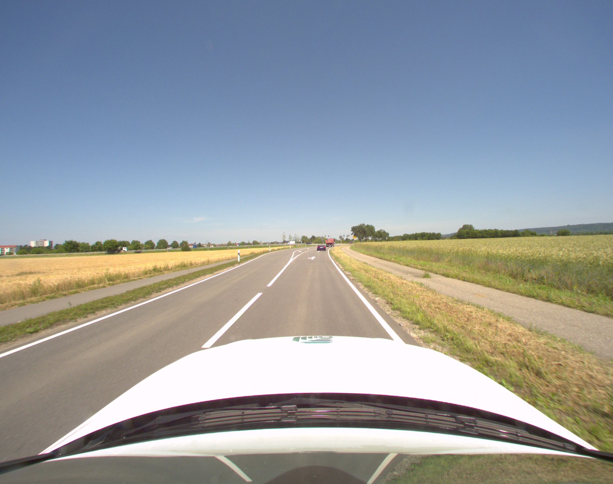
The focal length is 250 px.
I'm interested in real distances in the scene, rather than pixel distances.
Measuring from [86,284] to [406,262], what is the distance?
65.8 ft

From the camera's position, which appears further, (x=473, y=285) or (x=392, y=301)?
(x=473, y=285)

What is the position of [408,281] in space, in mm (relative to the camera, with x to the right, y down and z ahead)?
(4056, 1543, 9783)

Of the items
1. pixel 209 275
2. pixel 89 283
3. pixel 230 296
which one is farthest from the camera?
pixel 89 283

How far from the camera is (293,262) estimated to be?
19.9m

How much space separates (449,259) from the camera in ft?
51.7

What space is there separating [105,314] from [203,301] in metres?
2.01

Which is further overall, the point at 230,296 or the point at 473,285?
the point at 473,285

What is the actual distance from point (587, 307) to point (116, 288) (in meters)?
18.3

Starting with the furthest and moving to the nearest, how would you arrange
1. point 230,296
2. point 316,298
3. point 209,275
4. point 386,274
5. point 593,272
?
1. point 209,275
2. point 386,274
3. point 593,272
4. point 230,296
5. point 316,298

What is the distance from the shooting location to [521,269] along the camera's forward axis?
33.4ft

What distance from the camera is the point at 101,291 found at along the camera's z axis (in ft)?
41.2

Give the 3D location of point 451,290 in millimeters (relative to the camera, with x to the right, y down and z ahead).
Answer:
(5021, 1660, 8513)

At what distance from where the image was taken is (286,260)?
2149cm

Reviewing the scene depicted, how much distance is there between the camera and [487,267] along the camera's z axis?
12.0 metres

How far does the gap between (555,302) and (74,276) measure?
20968 millimetres

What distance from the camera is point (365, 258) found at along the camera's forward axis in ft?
86.6

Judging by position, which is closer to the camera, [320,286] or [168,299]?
[168,299]

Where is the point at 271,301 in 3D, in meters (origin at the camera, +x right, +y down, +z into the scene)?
(-0.93, 1.54, 6.52)

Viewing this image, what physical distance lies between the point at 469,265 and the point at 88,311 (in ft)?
50.2

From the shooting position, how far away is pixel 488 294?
7809mm

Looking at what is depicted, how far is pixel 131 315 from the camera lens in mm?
5399

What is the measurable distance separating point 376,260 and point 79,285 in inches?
785
